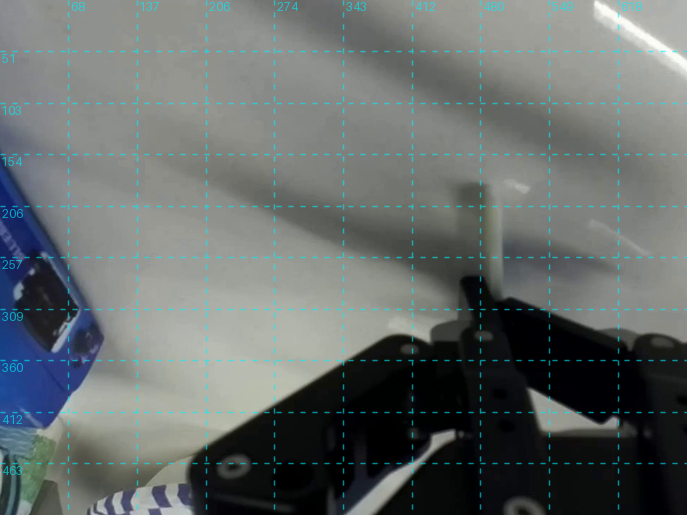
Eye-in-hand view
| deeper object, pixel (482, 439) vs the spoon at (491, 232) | the spoon at (491, 232) |
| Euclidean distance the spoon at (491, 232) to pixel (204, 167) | 0.084 metres |
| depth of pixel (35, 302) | 0.171 metres |
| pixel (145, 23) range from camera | 0.125 metres |
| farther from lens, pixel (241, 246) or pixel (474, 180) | pixel (241, 246) |
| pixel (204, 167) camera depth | 0.151 metres |
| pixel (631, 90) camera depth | 0.118 metres |
